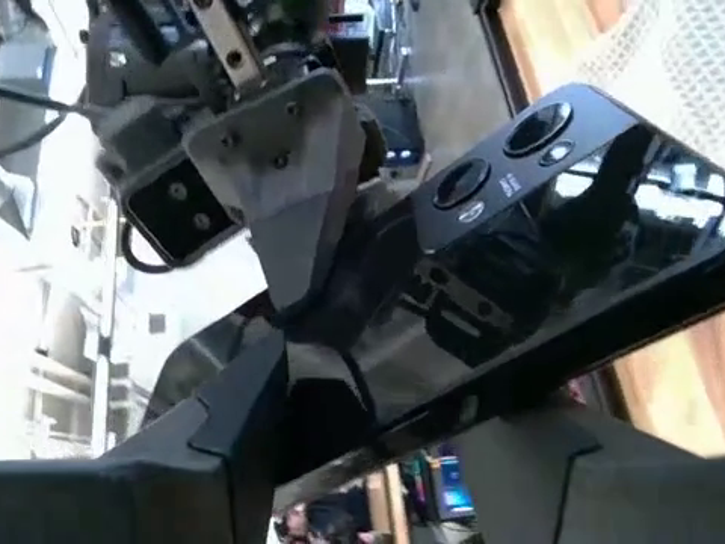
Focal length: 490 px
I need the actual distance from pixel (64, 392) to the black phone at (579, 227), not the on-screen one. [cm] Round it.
423 cm.

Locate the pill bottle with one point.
I can't see the pill bottle here.

